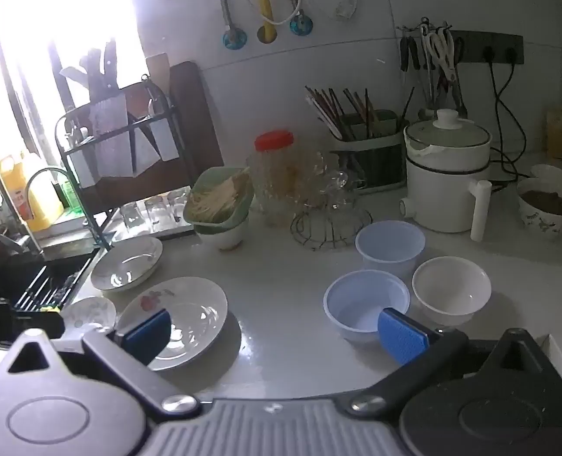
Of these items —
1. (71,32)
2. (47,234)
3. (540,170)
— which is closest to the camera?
(540,170)

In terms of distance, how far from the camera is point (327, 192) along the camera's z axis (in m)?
0.55

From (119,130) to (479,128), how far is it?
730 mm

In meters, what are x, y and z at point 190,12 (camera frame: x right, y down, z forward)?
(-0.208, -0.508, 0.604)

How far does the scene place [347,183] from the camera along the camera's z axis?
0.53 metres

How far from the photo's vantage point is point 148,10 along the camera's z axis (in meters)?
0.59

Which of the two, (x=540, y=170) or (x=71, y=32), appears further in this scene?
(x=71, y=32)

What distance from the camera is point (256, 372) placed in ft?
1.32

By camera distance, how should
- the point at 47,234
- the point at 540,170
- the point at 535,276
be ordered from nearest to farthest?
the point at 535,276 < the point at 540,170 < the point at 47,234

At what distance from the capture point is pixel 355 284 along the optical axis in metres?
0.46

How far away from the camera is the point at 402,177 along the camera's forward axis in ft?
2.42

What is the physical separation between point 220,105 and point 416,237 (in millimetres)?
542

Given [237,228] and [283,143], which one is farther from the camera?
[283,143]

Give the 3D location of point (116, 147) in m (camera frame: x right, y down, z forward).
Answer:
(-0.358, -0.179, 0.618)

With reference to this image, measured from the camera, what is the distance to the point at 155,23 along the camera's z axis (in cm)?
61.4

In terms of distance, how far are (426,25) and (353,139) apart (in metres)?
0.32

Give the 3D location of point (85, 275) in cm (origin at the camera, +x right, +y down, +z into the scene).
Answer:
(-48.7, 11.8, 68.5)

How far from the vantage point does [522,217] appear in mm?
501

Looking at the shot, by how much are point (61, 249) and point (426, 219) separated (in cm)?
101.8

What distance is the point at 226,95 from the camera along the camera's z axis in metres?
0.72

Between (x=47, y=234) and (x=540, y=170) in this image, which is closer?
(x=540, y=170)

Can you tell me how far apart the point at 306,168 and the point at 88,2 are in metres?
0.76

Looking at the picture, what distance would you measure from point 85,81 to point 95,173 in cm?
21.7
